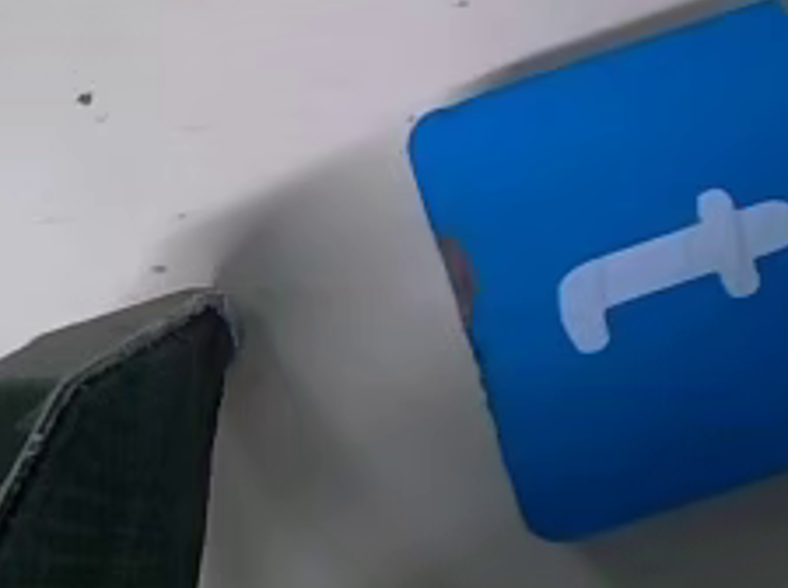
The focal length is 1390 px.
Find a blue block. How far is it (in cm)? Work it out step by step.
Location: (677, 253)
Edges: (610, 50), (753, 479)
Size in the image = √((753 - 610)² + (479 - 50)²) = 452 px
Actual size ≈ 3.1 cm
Distance = focal length · actual size / size in the image = 1390 · 3.1 / 452 = 9.5 cm
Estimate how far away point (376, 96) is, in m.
0.110
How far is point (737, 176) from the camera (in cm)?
9.5
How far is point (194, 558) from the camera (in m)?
0.089
